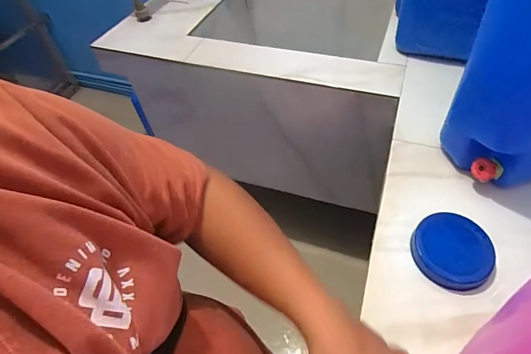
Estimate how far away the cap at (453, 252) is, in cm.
55.6
